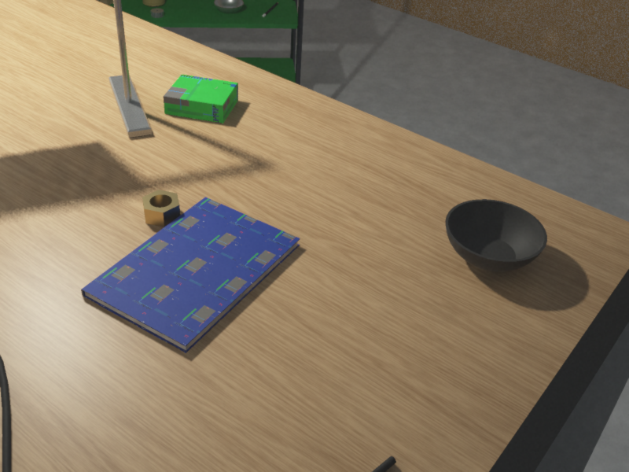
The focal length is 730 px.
The surface at column 586, row 385 has a depth from the camera of 46.4 cm.
From the viewpoint of this photo, the nut seen at column 161, row 208 is 80.1 cm away.
In this image, the depth of the surface at column 474, row 219 is roughly 82.1 cm.
In the depth comparison of the box seen at column 201, row 98 and the bowl seen at column 494, row 234, the closer one is the bowl.
The surface at column 182, row 142 appears at a camera distance of 94.7 cm.
Between the surface at column 592, row 280 and the surface at column 184, row 5, the one more in the foreground is the surface at column 592, row 280.
From the viewpoint of this photo, the book seen at column 192, row 272 is 73.7 cm away.
distance from the nut seen at column 161, row 208 to the book seen at column 192, row 272 is roughly 10.3 cm
